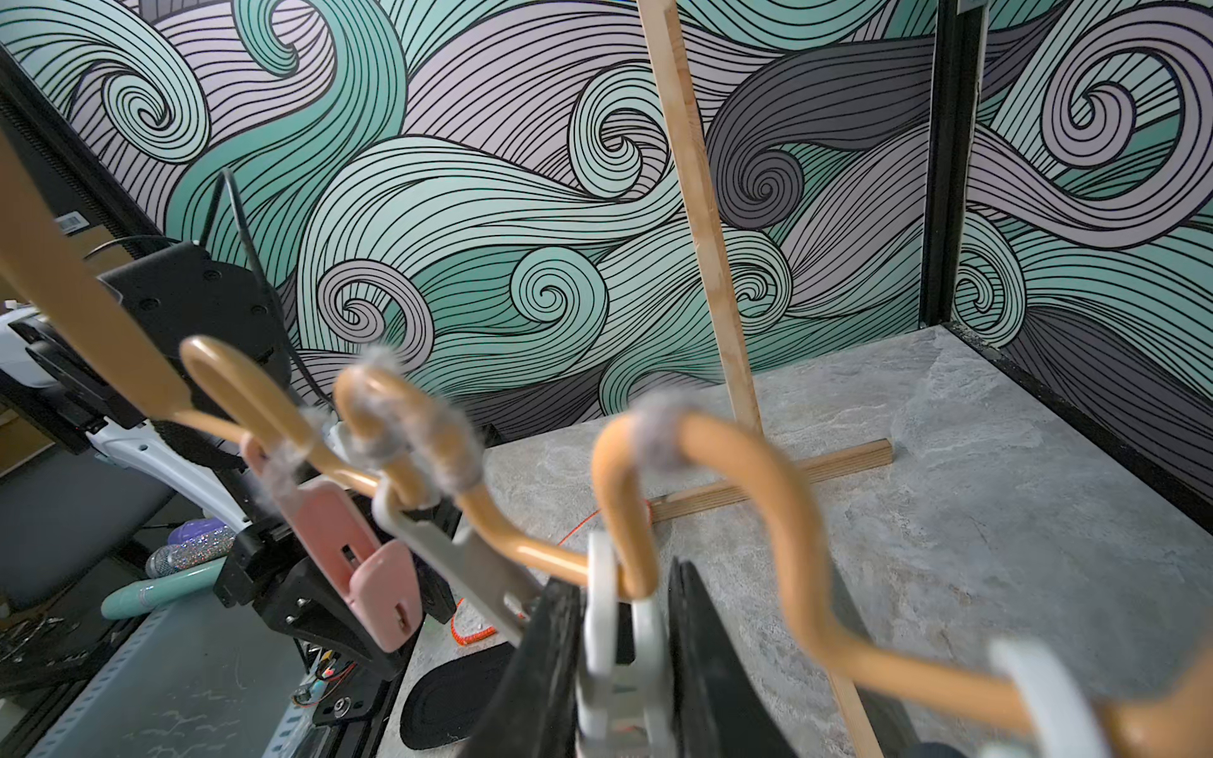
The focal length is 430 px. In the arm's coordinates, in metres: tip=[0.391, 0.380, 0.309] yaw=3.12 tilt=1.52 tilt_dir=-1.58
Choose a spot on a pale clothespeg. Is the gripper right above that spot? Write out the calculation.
Pale clothespeg: pixel (608, 664)
Going straight down, the gripper lands at: (619, 617)
Gap right in the image ≈ 0.001 m
Gap up in the image ≈ -0.016 m
Image right, in the arm's axes = (cos(yaw), sin(yaw)) = (cos(3.12), sin(3.12)) = (-1.000, 0.022)
Image up, in the arm's axes = (-sin(yaw), cos(yaw)) = (-0.022, -1.000)
Move = gap right * image right + gap up * image up = 0.001 * (-1.000, 0.022) + (-0.016) * (-0.022, -1.000) = (-0.001, 0.016) m
Goal = tip + move = (0.391, 0.380) + (-0.001, 0.016) = (0.390, 0.396) m
Distance to move = sqrt((-0.001)^2 + 0.016^2) = 0.016 m
Lined up (within 0.02 m)? 0.016 < 0.02, so yes
